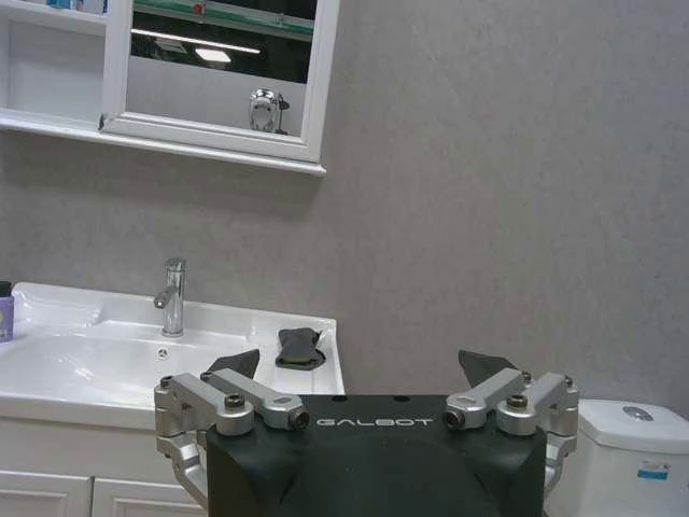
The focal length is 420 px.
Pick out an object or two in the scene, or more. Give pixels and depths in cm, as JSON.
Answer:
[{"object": "toilet", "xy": [637, 439], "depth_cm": 102.6}]

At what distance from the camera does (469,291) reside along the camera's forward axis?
3.635ft

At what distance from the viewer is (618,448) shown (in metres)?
1.03

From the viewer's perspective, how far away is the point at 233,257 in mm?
1064

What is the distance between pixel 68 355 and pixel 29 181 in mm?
439

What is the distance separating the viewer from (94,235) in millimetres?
1034

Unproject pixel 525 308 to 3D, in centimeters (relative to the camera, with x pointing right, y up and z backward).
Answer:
(50.6, -12.6, -112.2)

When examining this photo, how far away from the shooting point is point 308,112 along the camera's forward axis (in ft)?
2.98

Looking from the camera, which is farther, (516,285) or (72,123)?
(516,285)

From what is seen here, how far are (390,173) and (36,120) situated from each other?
79.5cm

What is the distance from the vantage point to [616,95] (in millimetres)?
1048

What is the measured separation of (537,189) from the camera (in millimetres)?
1073

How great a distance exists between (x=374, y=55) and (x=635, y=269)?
89.4cm

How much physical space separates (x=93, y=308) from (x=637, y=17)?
1.52m

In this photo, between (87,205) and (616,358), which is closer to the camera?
(87,205)

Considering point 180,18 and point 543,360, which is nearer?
point 180,18

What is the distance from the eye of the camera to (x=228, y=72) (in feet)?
3.01

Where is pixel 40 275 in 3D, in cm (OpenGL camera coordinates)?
(-74.5, -3.4, -104.2)
